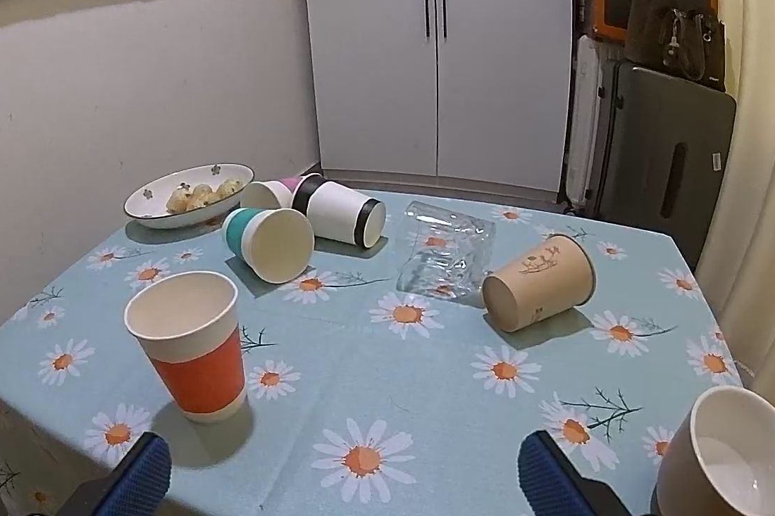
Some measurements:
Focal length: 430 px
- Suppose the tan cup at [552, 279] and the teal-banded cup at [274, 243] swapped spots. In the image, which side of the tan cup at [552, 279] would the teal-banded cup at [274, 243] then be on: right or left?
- right
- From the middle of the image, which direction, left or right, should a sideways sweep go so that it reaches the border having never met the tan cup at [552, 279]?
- left
